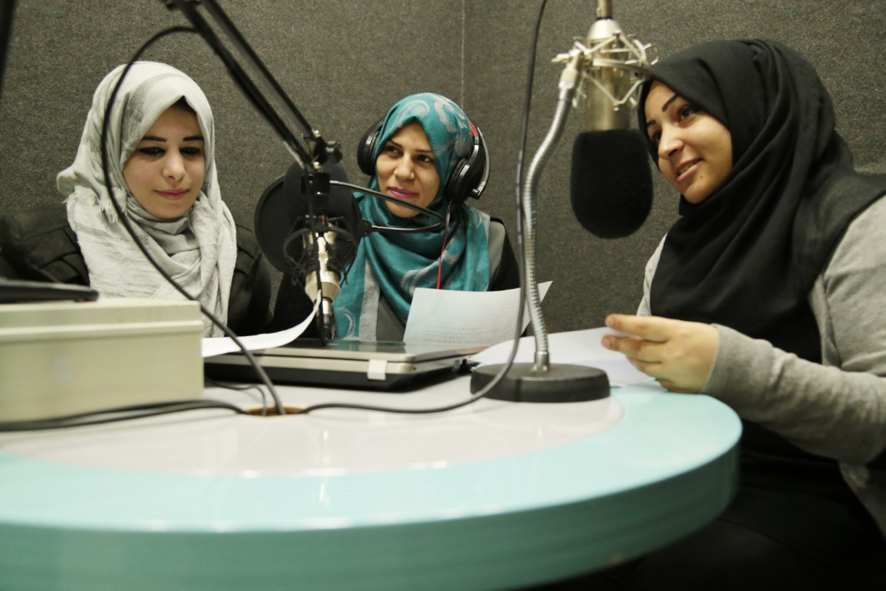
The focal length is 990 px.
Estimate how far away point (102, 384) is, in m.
0.839
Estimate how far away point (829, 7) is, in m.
1.588
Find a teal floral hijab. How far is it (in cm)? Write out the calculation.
Position in the image: (414, 249)
Opposite edges: (374, 339), (455, 104)
Apparent size = sqrt((455 - 374)**2 + (339 - 104)**2) = 249 px
Actual size ~ 44.2 cm
Depth = focal length * actual size / apparent size = 990 * 44.2 / 249 = 175.7 cm
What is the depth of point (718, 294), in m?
1.214
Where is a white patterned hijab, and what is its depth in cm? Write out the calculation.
Position in the image: (163, 240)
Opposite edges: (118, 66), (205, 335)
Apparent size = sqrt((205 - 118)**2 + (335 - 66)**2) = 283 px
Actual size ~ 46.4 cm
Depth = focal length * actual size / apparent size = 990 * 46.4 / 283 = 162.3 cm
